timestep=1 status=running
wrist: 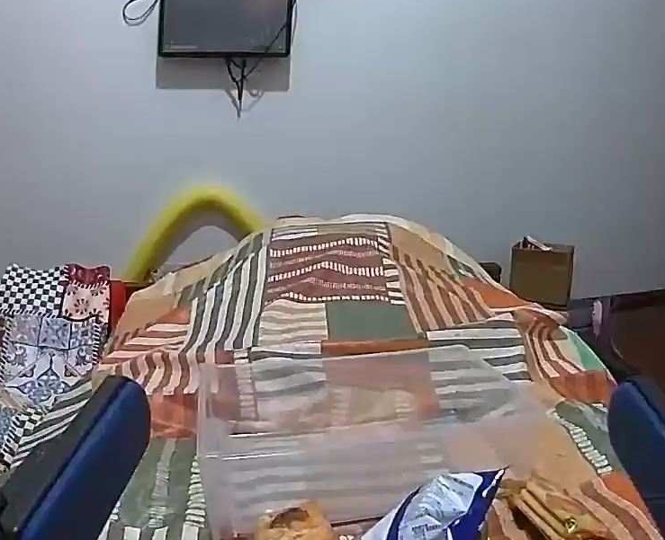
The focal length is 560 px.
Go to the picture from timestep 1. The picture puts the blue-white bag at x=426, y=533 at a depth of 0.27 meters.
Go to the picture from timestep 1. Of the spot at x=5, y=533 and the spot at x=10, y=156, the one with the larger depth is the spot at x=10, y=156.
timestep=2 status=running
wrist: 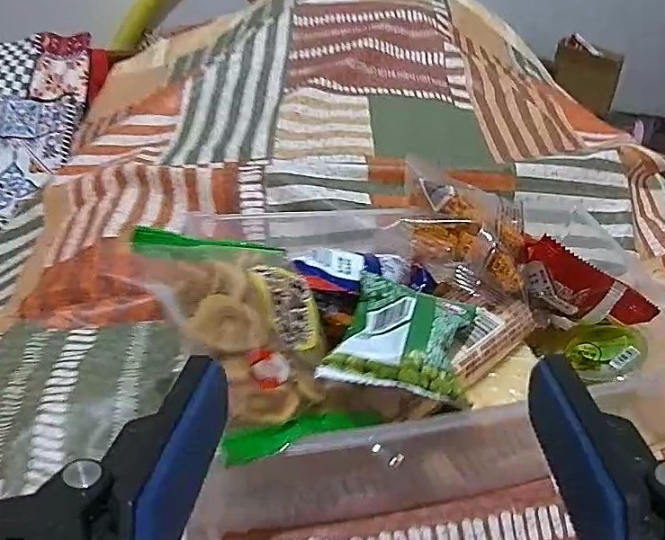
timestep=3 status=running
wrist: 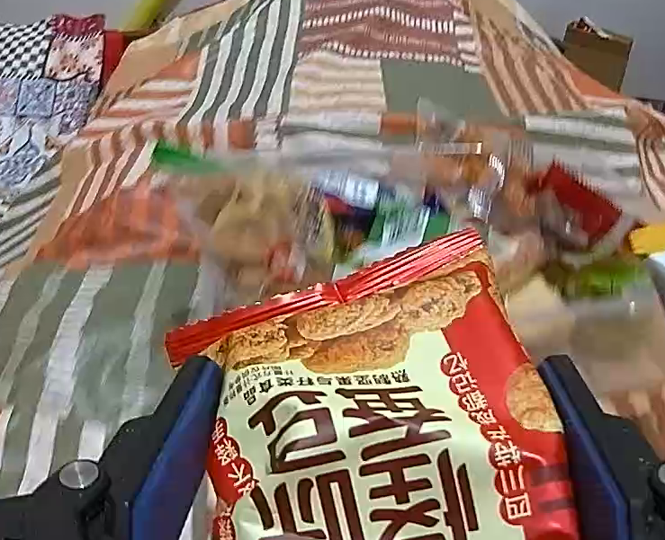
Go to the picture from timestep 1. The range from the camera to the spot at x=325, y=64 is 1.65 meters.
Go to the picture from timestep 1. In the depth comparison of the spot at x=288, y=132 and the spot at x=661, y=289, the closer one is the spot at x=288, y=132.
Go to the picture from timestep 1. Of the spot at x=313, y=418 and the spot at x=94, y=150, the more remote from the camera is the spot at x=94, y=150.
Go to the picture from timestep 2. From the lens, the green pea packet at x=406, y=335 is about 0.21 meters away.
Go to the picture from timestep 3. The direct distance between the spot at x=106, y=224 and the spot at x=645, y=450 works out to 0.37 meters.
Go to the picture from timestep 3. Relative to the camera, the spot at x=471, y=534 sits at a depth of 0.09 meters.
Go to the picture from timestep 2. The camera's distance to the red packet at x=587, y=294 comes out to 0.27 meters.
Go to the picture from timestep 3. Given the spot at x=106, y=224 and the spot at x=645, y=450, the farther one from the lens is the spot at x=106, y=224.
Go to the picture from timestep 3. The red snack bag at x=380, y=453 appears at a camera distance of 0.10 meters.
